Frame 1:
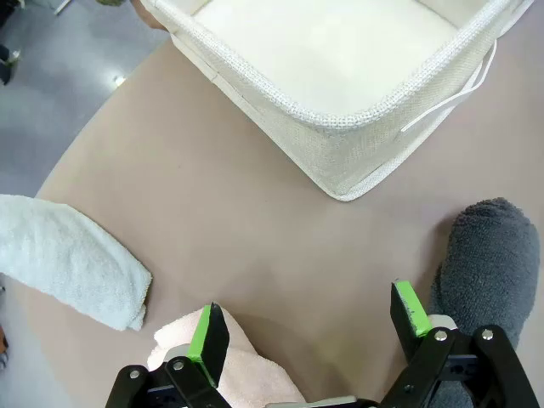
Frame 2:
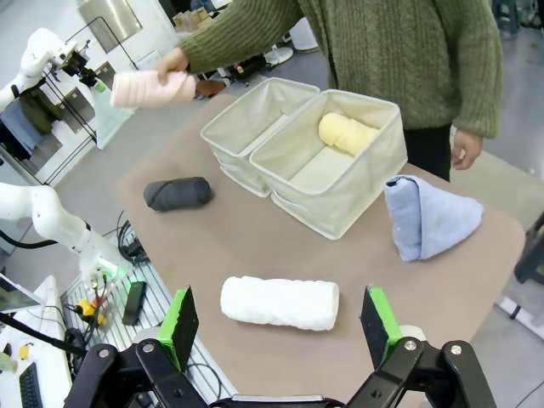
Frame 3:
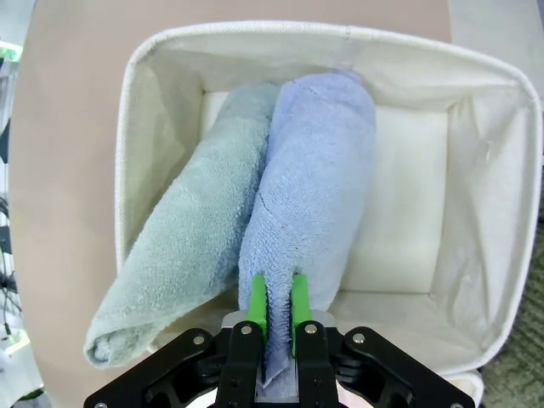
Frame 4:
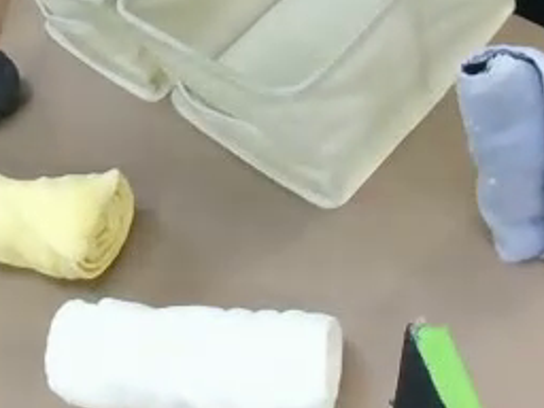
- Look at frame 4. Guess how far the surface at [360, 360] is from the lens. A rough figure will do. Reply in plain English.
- It's 557mm away.
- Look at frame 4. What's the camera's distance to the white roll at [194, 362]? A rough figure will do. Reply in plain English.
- Around 503mm.
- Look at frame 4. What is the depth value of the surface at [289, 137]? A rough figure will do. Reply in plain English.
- The depth is 560mm.
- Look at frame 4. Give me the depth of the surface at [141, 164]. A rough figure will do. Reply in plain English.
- 704mm or so.
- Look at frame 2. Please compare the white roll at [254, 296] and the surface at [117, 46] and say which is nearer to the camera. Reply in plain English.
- The white roll at [254, 296] is in front.
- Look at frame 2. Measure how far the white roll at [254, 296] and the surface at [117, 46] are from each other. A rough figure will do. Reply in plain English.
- They're about 4323mm apart.
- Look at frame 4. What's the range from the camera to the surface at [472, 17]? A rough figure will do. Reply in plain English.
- About 627mm.
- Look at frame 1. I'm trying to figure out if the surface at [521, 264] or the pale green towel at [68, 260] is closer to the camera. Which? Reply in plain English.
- I'd say the surface at [521, 264].
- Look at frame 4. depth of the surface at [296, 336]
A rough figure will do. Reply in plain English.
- Close to 493mm.
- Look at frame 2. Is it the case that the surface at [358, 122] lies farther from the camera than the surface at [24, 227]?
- Nope.
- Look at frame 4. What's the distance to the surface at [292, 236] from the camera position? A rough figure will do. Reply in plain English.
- 625mm, roughly.
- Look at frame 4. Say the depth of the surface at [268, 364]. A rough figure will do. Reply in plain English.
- Somewhere near 486mm.
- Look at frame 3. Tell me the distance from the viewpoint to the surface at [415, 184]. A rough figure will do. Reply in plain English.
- Looks like 288mm.
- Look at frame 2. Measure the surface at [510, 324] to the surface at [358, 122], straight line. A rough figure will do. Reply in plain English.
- Approximately 1097mm.
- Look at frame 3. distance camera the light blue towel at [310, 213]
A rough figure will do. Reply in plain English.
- About 155mm.
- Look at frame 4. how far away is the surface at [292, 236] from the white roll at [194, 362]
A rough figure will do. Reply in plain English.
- 160mm
